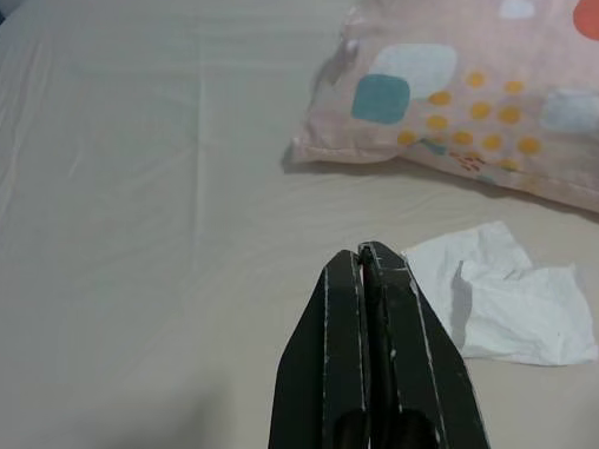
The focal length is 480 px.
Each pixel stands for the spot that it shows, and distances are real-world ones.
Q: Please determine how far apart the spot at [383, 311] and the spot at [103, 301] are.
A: I'd say 43.1 cm.
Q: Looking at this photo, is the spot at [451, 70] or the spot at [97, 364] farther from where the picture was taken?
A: The spot at [97, 364].
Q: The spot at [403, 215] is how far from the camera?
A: Somewhere near 42.5 cm.
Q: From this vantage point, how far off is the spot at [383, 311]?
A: It's roughly 7.8 cm from the lens.
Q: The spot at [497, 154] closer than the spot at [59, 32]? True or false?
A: true
